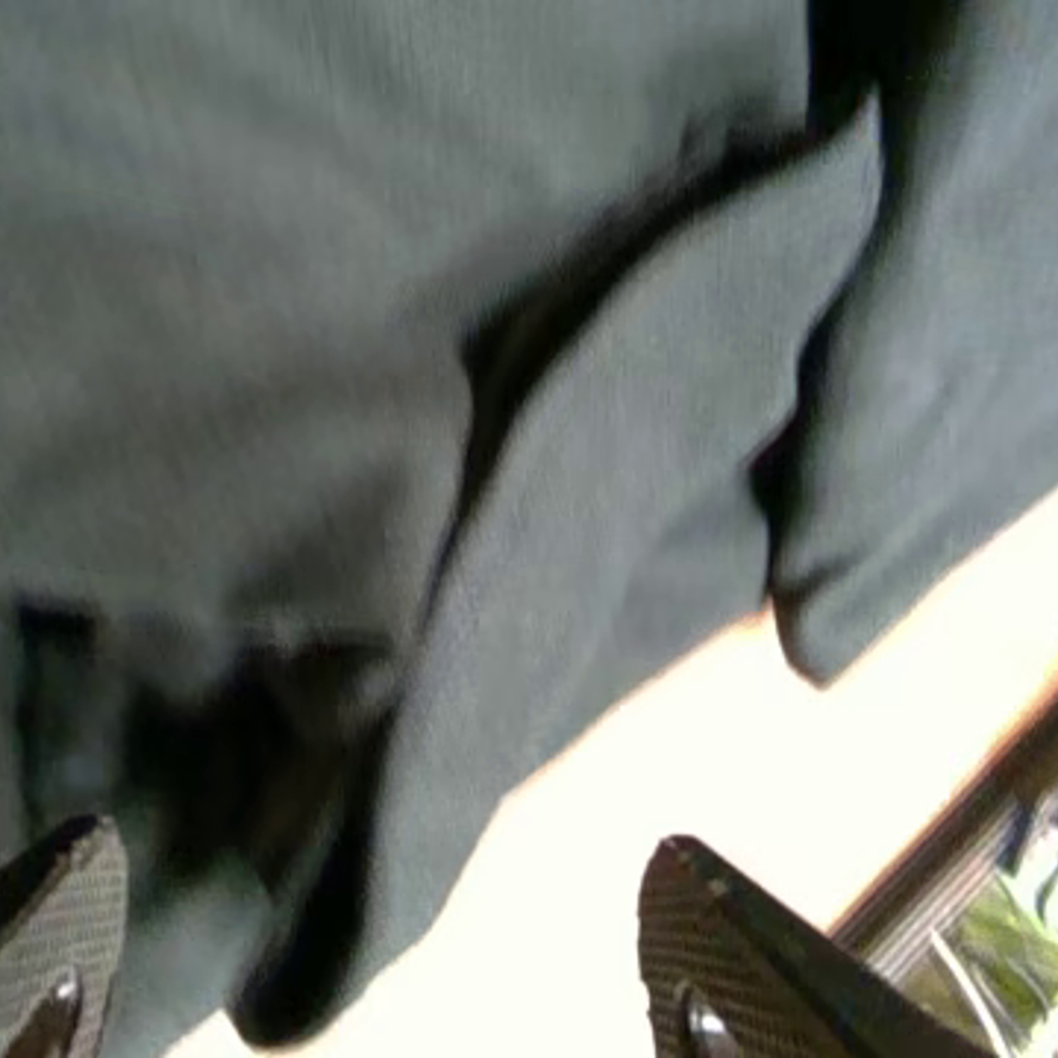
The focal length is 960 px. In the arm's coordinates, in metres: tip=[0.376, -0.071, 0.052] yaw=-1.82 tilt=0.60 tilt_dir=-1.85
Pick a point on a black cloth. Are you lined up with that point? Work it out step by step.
Black cloth: at (251, 368)
Spot straight below the gripper: (205, 668)
Offset right in the image ≈ 0.008 m
Offset up in the image ≈ 0.040 m
Image right, in the arm's axes = (cos(yaw), sin(yaw)) = (cos(-1.82), sin(-1.82)) = (-0.247, -0.969)
Image up, in the arm's axes = (-sin(yaw), cos(yaw)) = (0.969, -0.247)
Move = offset right × image right + offset up × image up = 0.008 × (-0.247, -0.969) + 0.040 × (0.969, -0.247) = (0.037, -0.018) m
Target = tip + move = (0.376, -0.071) + (0.037, -0.018) = (0.413, -0.089) m
Distance to move = √(0.037² + (-0.018)²) = 0.041 m
Lined up (within 0.02 m)? 0.041 ≥ 0.02, so no
